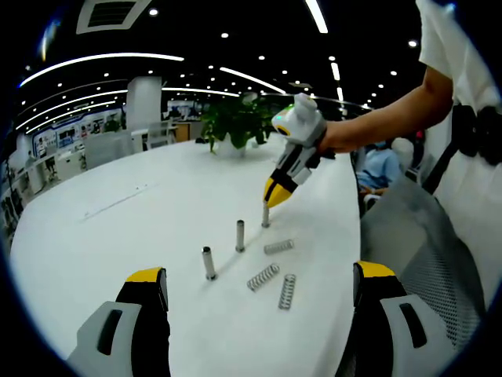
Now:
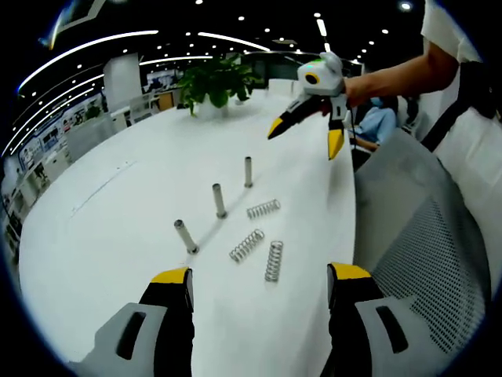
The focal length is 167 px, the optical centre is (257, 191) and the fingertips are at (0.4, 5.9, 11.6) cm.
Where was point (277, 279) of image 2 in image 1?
[289, 307]
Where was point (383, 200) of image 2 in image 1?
[388, 242]
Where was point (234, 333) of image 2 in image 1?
[248, 353]
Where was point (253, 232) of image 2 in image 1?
[269, 266]
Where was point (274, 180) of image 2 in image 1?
[289, 222]
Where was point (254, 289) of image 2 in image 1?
[268, 316]
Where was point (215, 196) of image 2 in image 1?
[237, 231]
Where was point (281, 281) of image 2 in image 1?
[293, 310]
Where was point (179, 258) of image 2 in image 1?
[196, 282]
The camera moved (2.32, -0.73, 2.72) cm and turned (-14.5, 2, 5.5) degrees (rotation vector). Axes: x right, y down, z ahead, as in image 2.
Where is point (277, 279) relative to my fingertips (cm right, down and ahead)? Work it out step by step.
Same point in image 1: (289, 307)
Lens distortion: too large to triangulate
Depth ≈ 17.7 cm
Right of the camera ≈ 2.4 cm
Down from the camera ≈ 10.4 cm
From the fingertips = (right, down, depth) − fingertips = (2.4, 10.4, 17.7) − (0.4, 5.9, 11.6) = (2.0, 4.5, 6.1) cm
Between the fingers? no
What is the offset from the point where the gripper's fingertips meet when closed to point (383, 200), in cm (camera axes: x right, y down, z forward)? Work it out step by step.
Same point in image 1: (388, 242)
Lens distortion: too large to triangulate
Depth ≈ 23.9 cm
Right of the camera ≈ 22.9 cm
Down from the camera ≈ 1.6 cm
From the fingertips = (right, down, depth) − fingertips = (22.9, 1.6, 23.9) − (0.4, 5.9, 11.6) = (22.5, -4.3, 12.3) cm
Between the fingers? no
